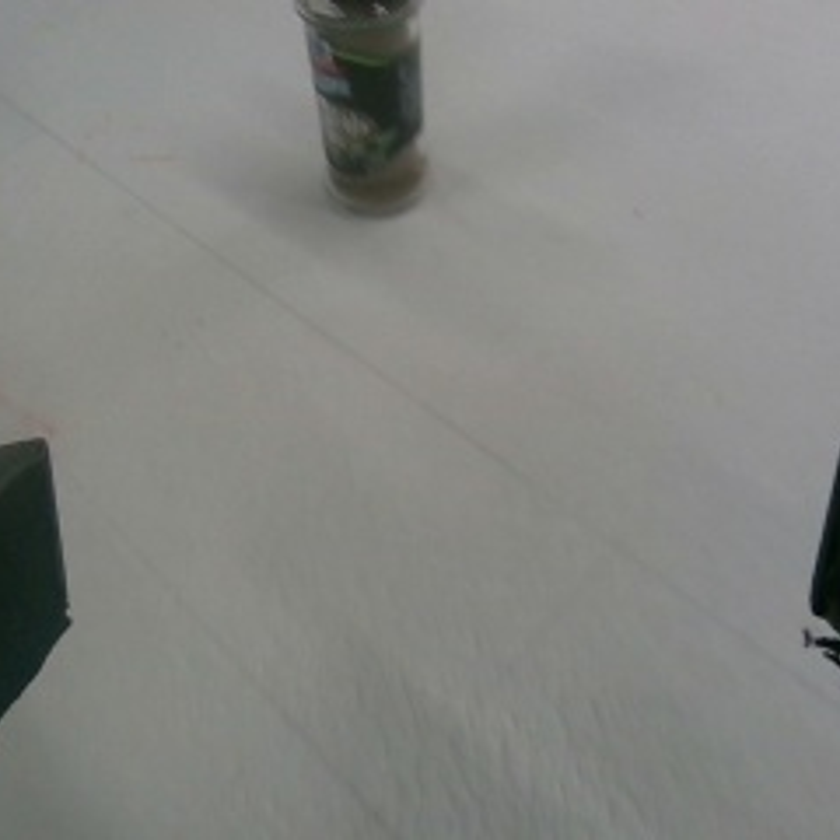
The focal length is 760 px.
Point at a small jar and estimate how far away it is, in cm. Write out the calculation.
Position in the image: (379, 180)
Endpoints: (321, 107), (422, 103)
Apparent span = sqrt((422 - 321)**2 + (107 - 103)**2) = 101 px
Actual span ~ 3.5 cm
Depth = focal length * actual span / apparent span = 760 * 3.5 / 101 = 26.3 cm
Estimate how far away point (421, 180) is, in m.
0.29
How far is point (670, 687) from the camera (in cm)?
18.3
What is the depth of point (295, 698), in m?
0.19
